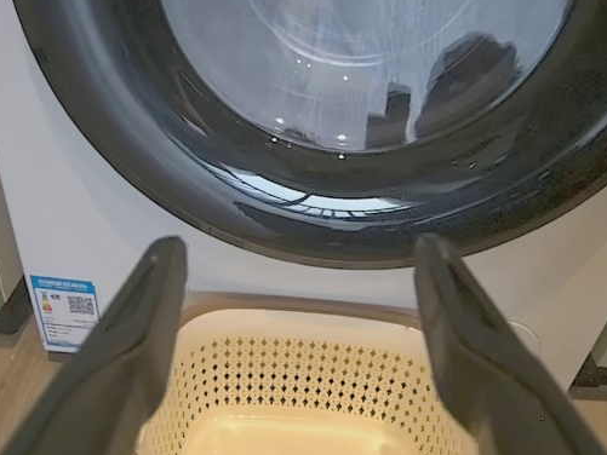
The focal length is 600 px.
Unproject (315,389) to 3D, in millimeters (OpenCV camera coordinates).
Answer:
(13, 172, 652)

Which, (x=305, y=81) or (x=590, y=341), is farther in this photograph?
(x=590, y=341)

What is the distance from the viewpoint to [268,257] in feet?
1.86

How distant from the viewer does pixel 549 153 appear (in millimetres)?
439

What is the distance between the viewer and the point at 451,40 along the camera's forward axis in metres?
0.43

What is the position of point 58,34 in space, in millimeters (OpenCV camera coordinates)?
(-171, -134, 399)

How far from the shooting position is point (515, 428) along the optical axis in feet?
0.22

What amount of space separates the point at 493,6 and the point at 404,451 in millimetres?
454

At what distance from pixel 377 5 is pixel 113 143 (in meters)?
0.23

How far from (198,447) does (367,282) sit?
247 mm

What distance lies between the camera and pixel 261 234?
0.51 m

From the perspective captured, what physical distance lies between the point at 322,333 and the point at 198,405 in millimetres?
154

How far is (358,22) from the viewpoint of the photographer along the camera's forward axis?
432mm

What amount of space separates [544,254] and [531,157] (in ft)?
0.46

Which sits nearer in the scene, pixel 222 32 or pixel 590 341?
pixel 222 32

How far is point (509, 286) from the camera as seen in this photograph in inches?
22.70

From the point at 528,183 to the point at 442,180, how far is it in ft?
0.21

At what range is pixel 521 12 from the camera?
0.40 meters

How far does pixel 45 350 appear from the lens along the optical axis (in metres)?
0.73

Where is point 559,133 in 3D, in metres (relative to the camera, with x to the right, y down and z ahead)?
(0.187, -0.068, 0.430)
